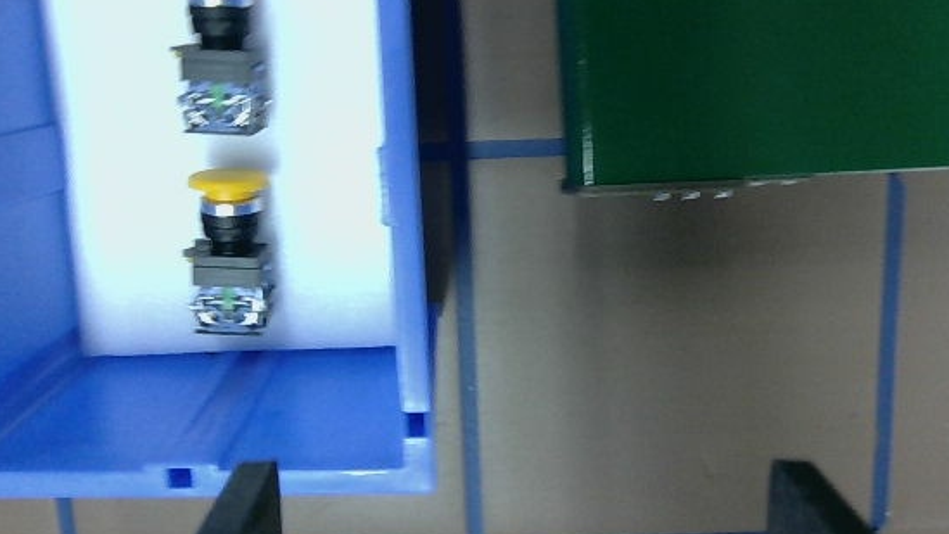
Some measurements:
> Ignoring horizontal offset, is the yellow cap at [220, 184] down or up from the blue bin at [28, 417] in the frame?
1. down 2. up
2
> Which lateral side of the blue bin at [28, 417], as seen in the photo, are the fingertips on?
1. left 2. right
2
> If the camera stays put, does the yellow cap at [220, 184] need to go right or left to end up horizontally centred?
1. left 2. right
2
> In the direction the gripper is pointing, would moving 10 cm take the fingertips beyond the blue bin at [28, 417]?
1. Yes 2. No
2
